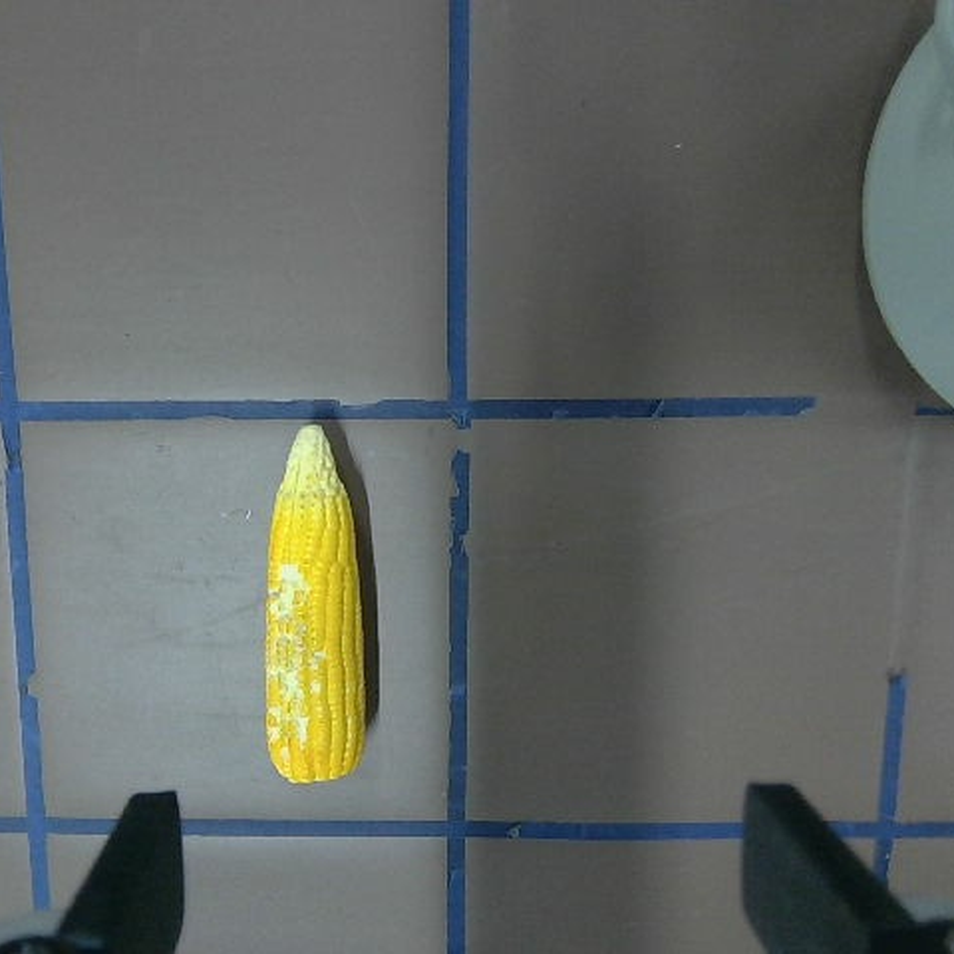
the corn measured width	4.7 cm
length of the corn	18.0 cm
